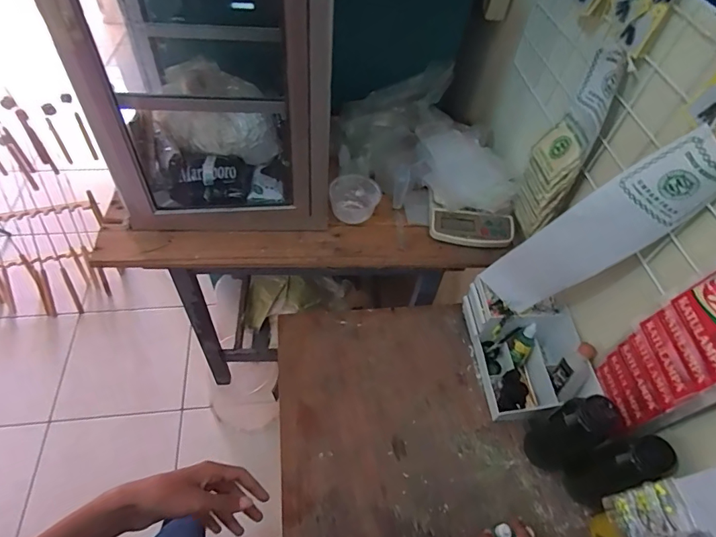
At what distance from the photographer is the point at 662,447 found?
0.549m

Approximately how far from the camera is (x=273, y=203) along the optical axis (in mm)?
795

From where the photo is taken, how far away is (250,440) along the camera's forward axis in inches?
55.30

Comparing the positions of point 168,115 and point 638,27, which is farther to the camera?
point 168,115

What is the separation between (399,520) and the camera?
0.645m

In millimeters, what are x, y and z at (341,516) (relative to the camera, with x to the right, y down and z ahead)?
(-24, 355, 642)

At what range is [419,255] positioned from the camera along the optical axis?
0.840 meters

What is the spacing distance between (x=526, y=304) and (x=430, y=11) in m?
0.553

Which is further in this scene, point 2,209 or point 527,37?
point 2,209

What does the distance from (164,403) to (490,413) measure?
1.110 m

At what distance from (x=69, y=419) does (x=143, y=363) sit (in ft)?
0.856

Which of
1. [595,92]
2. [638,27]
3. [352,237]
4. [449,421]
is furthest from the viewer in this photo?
[352,237]

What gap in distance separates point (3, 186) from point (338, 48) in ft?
4.122

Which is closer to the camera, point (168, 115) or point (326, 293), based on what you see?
point (168, 115)

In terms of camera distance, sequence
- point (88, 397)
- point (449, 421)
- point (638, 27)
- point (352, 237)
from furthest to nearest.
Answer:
point (88, 397), point (352, 237), point (449, 421), point (638, 27)

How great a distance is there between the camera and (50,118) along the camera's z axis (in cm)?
128.3

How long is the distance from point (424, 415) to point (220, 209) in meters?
0.496

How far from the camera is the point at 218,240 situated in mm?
805

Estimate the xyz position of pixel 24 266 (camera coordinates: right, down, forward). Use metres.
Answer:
(-1.195, -0.006, 1.570)

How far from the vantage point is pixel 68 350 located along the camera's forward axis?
150.7 centimetres

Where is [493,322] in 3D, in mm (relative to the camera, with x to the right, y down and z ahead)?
(226, 90, 752)

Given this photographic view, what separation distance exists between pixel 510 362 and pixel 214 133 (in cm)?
66.2

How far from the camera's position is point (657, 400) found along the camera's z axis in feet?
1.800
